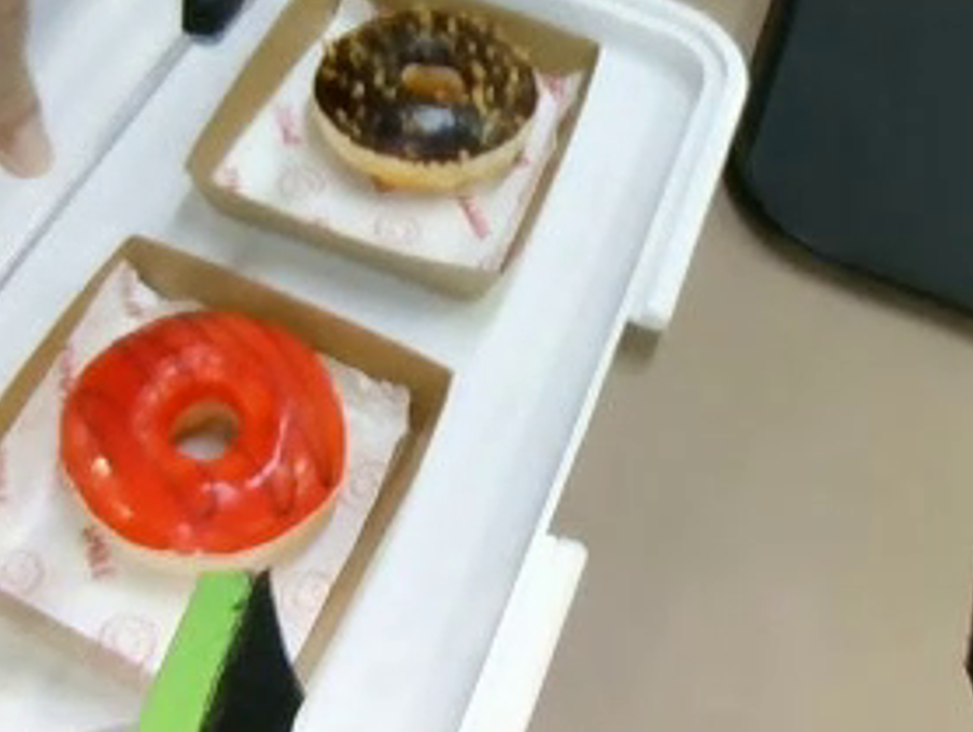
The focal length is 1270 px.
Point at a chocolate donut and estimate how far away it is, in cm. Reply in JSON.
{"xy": [428, 99], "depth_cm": 51.3}
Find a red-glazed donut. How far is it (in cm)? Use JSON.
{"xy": [187, 373], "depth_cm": 40.2}
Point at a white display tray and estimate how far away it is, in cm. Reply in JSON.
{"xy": [442, 642], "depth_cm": 39.6}
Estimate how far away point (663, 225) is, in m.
0.51
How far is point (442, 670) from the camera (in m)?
0.39
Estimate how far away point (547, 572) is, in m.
0.40
